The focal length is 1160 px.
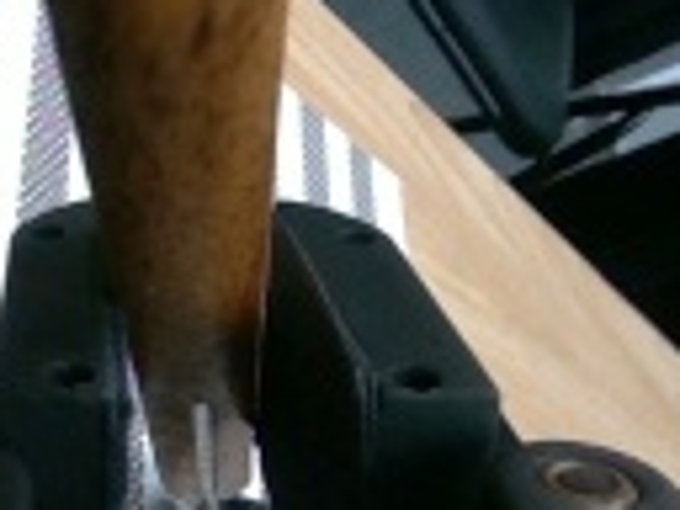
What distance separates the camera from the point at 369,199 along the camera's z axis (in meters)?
0.316

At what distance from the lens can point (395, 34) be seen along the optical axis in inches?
66.57

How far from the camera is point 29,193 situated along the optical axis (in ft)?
0.641

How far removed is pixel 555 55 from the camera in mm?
1270

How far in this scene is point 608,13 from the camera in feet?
7.009

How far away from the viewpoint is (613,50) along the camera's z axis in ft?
7.064

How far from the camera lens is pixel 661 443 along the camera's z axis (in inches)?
18.38

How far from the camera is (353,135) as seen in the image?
0.324m

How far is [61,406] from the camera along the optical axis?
0.075 meters
